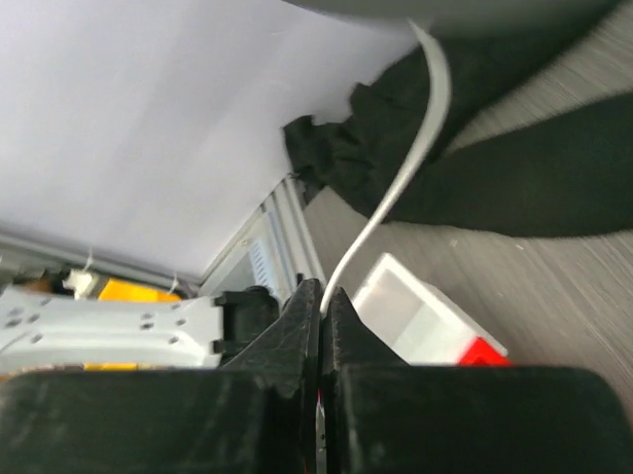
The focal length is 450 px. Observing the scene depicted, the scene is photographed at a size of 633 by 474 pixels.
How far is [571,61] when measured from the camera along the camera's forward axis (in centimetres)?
40.8

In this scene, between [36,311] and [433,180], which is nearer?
[36,311]

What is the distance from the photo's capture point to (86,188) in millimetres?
662

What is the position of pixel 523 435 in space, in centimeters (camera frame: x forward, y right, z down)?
(3.1, 1.5, 1.4)

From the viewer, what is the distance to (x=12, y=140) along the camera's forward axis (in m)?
0.585

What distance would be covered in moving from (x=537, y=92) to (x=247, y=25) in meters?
0.349

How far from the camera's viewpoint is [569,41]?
1.336ft

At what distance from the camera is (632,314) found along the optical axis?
1.013 ft

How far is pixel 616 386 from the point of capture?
30.3 centimetres

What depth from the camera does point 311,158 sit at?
0.581 m

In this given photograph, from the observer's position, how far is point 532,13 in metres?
0.428

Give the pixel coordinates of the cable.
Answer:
(400, 182)

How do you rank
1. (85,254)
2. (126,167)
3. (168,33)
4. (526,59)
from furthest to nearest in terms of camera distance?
(85,254)
(126,167)
(168,33)
(526,59)

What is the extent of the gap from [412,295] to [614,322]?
0.560 feet

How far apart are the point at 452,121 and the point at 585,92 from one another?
12.5cm

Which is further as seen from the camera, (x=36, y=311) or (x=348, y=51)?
(x=348, y=51)

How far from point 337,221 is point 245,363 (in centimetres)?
51.9

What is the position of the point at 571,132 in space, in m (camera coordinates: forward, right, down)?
(0.376, 0.221, -0.091)
